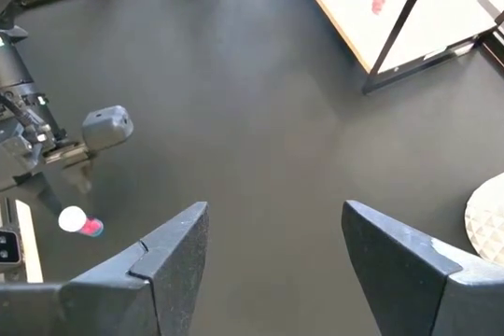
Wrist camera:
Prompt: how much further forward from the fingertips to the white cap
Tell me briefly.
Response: About 19.5 centimetres along the axis.

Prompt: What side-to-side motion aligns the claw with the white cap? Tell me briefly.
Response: From here, 21.2 centimetres to the left.

